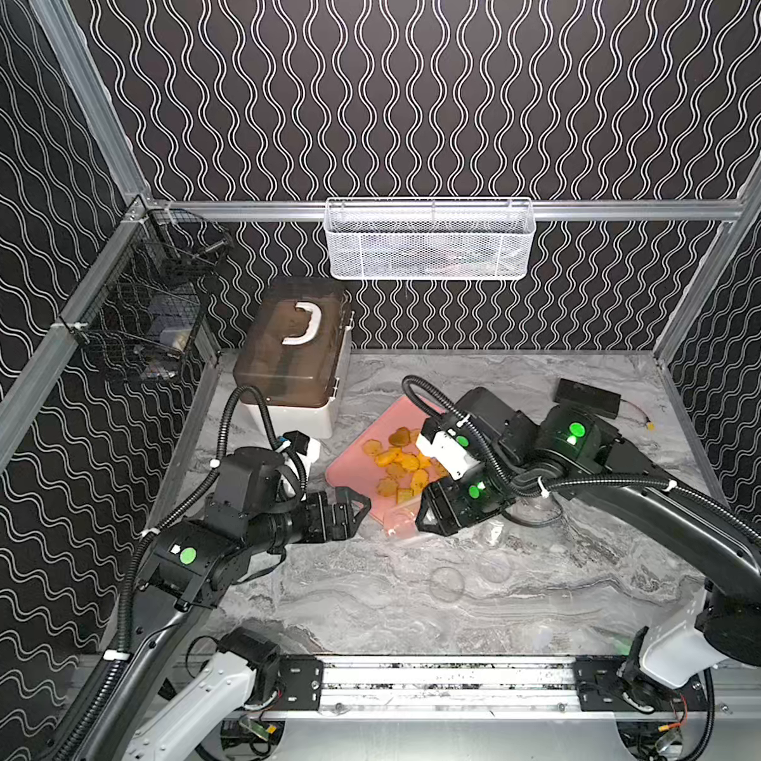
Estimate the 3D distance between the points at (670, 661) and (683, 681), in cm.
4.6
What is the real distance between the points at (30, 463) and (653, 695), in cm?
93.3
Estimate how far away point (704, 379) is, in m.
1.083
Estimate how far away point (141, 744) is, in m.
0.499
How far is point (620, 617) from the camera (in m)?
0.831
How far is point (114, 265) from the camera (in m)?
0.814
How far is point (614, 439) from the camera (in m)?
0.458
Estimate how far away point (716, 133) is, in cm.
85.7
